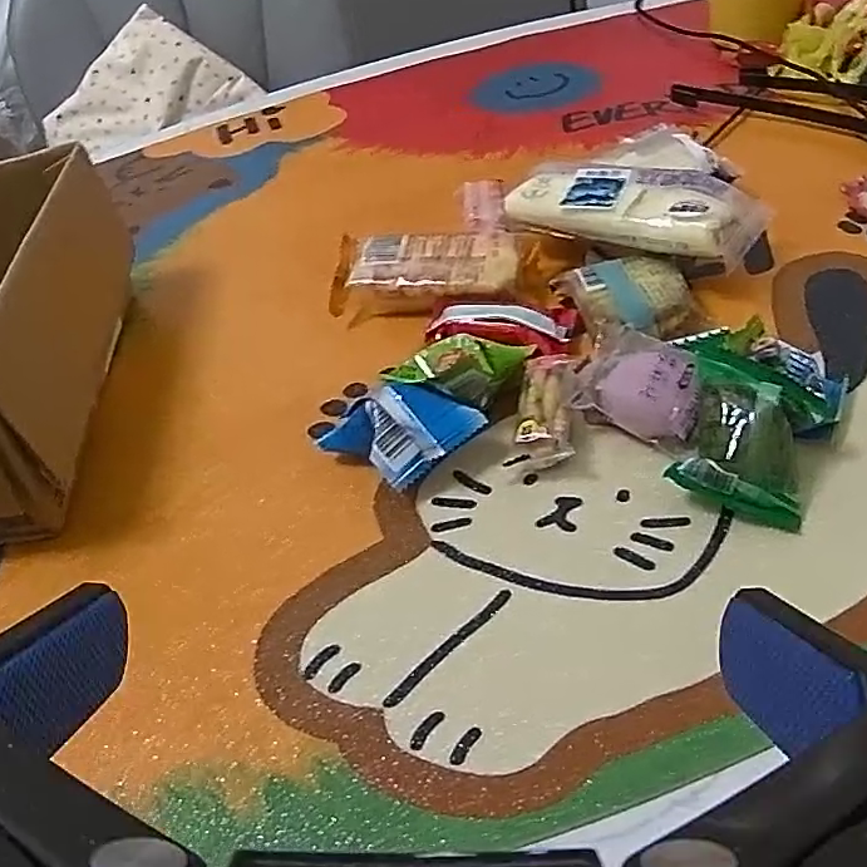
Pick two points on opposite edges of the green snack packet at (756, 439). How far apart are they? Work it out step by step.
Physical span ≈ 5.0 cm
Opposite edges: (729, 510), (777, 385)
Apparent span = √((777 − 729)² + (510 − 385)²) = 134 px
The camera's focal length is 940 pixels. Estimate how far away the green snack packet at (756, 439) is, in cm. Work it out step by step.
Distance from the camera = focal length × physical span / apparent span = 940 × 5.0 / 134 = 35.1 cm
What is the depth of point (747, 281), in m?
0.443
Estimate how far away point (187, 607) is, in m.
0.356
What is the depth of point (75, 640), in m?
0.114
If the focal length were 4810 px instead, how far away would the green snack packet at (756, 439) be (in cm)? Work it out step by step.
Distance from the camera = focal length × physical span / apparent span = 4810 × 5.0 / 134 = 179.5 cm
